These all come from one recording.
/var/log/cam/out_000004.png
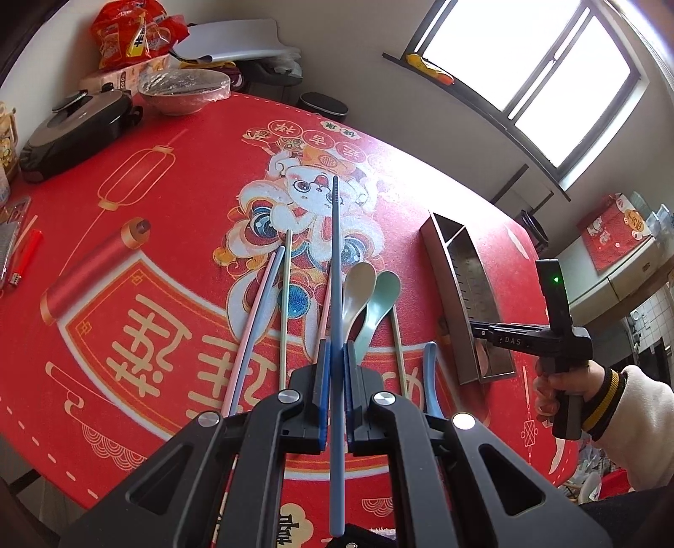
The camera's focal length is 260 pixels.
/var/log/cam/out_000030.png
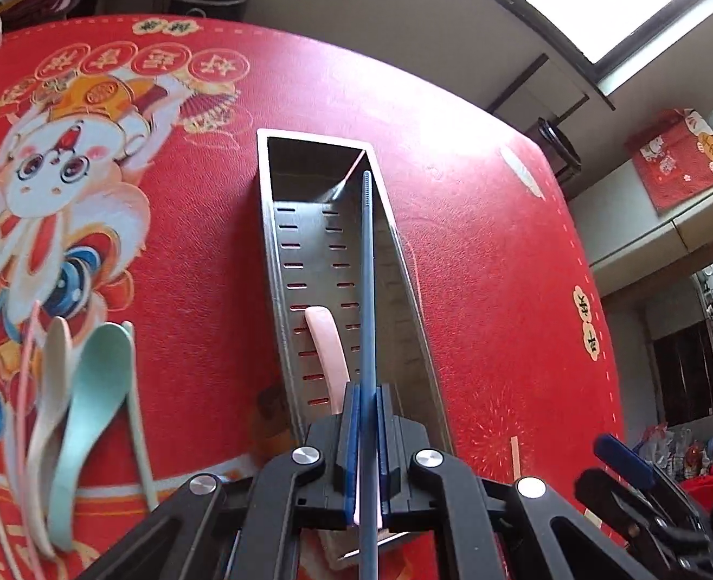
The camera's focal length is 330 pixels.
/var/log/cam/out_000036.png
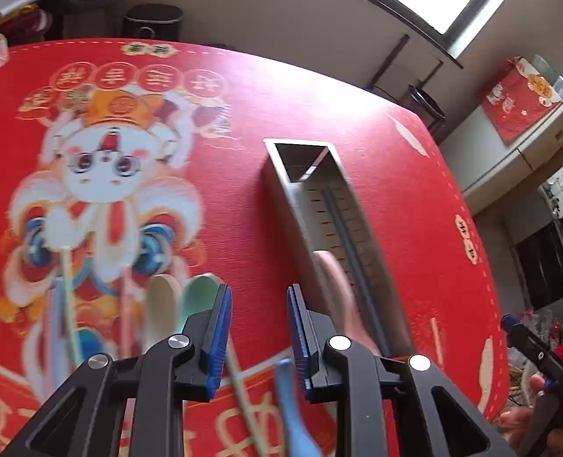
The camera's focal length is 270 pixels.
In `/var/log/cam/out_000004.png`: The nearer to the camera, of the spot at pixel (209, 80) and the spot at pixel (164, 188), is the spot at pixel (164, 188).
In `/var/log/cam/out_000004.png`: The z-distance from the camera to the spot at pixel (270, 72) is seven hundred fifty-seven millimetres.
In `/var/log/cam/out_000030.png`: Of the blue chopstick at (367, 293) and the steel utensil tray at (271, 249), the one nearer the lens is the blue chopstick.
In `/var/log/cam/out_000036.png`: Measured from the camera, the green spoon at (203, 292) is two hundred ten millimetres away.
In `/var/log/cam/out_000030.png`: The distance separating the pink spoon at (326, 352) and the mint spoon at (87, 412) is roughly one hundred forty-nine millimetres.
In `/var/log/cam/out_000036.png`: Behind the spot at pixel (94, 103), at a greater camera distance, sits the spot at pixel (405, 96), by nine hundred fourteen millimetres.
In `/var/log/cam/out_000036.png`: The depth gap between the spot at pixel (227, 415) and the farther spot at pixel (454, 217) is three hundred six millimetres.
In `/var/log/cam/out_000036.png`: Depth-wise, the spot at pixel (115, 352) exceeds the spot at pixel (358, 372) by one hundred five millimetres.
